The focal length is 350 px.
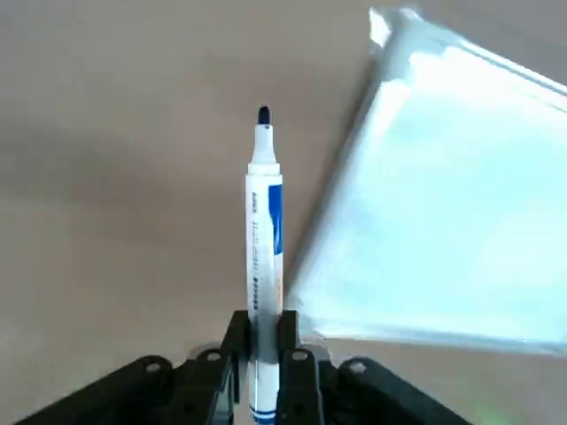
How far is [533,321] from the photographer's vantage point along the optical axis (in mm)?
453

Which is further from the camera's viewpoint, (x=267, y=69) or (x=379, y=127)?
(x=379, y=127)

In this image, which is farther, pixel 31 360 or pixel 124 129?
pixel 31 360

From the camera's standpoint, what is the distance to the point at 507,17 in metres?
0.253

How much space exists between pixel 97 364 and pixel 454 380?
48.0 cm

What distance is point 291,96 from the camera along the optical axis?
25.3 centimetres

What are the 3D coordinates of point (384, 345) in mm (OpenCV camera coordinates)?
(123, 159, 424)

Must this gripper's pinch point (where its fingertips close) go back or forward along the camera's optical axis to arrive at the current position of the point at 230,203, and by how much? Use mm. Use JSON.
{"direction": "forward", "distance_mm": 131}

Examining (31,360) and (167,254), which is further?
(31,360)

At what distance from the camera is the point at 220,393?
0.094 m

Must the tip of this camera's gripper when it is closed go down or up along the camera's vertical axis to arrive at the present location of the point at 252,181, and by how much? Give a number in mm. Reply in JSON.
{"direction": "up", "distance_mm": 64}

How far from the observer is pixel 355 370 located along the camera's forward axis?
3.95 inches

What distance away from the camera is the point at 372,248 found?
0.329m

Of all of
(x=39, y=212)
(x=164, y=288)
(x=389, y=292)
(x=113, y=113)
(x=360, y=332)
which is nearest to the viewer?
(x=113, y=113)

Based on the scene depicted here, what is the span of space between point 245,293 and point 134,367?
23.9 cm

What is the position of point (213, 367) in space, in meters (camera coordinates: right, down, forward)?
(-0.021, 0.045, 0.102)

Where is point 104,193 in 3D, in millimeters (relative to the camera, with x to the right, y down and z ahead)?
(-139, -18, 262)

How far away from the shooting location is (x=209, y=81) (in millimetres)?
237

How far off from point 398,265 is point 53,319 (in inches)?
13.02

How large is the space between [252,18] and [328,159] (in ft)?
0.385

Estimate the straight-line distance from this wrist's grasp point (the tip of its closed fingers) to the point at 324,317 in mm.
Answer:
222

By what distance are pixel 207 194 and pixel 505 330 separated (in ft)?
1.411

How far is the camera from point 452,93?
267 mm

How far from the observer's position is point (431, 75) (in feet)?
0.839

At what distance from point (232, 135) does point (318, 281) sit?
0.163 m

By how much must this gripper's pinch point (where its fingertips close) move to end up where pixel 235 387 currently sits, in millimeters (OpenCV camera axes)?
(-9, 8, -39)

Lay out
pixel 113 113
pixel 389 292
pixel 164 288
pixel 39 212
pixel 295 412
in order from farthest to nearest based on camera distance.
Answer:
pixel 389 292
pixel 164 288
pixel 39 212
pixel 113 113
pixel 295 412
